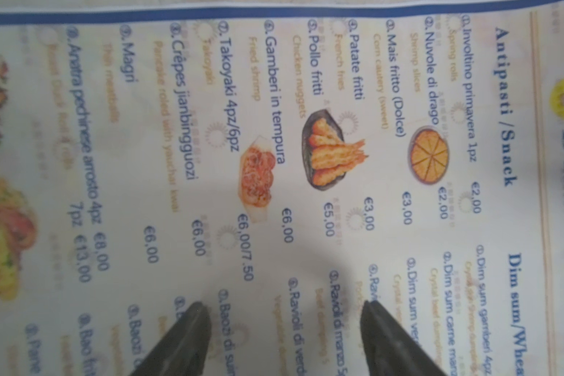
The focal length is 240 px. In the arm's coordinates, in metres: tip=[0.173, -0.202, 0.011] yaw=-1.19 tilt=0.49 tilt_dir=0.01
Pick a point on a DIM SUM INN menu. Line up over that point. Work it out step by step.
DIM SUM INN menu: pixel (297, 92)
Going straight down, the gripper lands at: (278, 308)
Offset right in the picture ≈ 0.008 m
Offset up in the picture ≈ 0.079 m
Picture right, in the arm's axes = (cos(yaw), sin(yaw)) = (cos(-1.19), sin(-1.19)) = (0.372, -0.928)
Picture up, in the arm's axes = (-sin(yaw), cos(yaw)) = (0.928, 0.372)
Move = offset right × picture right + offset up × picture up = 0.008 × (0.372, -0.928) + 0.079 × (0.928, 0.372) = (0.076, 0.022) m
Target = tip + move = (0.173, -0.202) + (0.076, 0.022) = (0.249, -0.180) m
Length of the move = √(0.076² + 0.022²) = 0.079 m
Already lined up (within 0.02 m)? 0.079 ≥ 0.02, so no
